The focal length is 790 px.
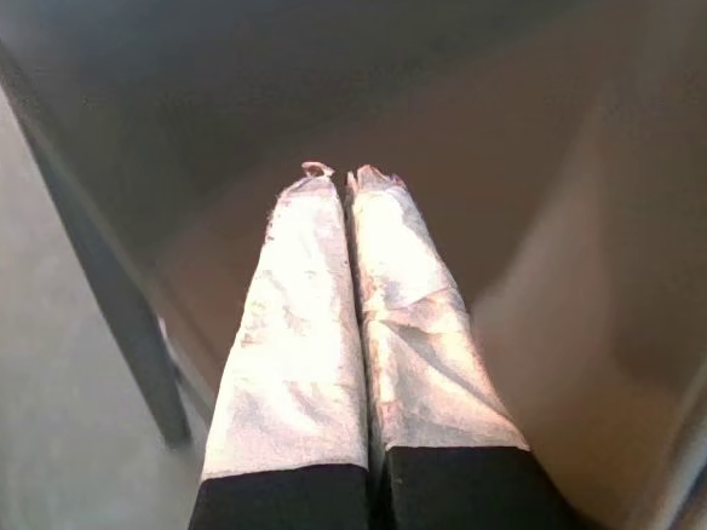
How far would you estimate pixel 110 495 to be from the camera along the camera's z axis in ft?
2.68

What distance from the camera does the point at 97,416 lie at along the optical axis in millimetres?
871

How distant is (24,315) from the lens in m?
0.95

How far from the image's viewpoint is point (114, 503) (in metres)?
0.81

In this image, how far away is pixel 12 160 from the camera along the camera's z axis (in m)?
1.11

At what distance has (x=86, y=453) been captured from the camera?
843mm

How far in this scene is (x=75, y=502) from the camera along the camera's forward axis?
2.650 ft

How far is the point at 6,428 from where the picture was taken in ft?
2.80
